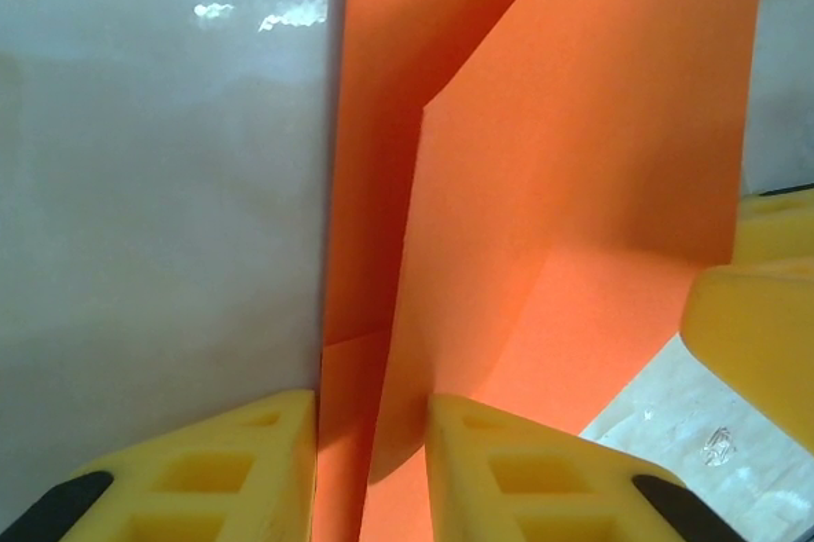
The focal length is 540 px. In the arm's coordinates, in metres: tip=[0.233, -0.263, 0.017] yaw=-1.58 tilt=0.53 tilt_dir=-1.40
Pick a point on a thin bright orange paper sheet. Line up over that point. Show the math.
Thin bright orange paper sheet: pixel (575, 74)
Where the gripper would land: (373, 418)
Offset right in the image: about 0.039 m
Offset up in the image: about 0.056 m
Image right, in the arm's axes = (cos(yaw), sin(yaw)) = (cos(-1.58), sin(-1.58)) = (-0.009, -1.000)
Image up, in the arm's axes = (-sin(yaw), cos(yaw)) = (1.000, -0.009)
Move = offset right * image right + offset up * image up = 0.039 * (-0.009, -1.000) + 0.056 * (1.000, -0.009) = (0.056, -0.040) m
Goal = tip + move = (0.233, -0.263) + (0.056, -0.040) = (0.289, -0.303) m
Length of the move = sqrt(0.056^2 + (-0.040)^2) = 0.069 m
Lined up before moving (within 0.02 m)? 0.069 >= 0.02, so no
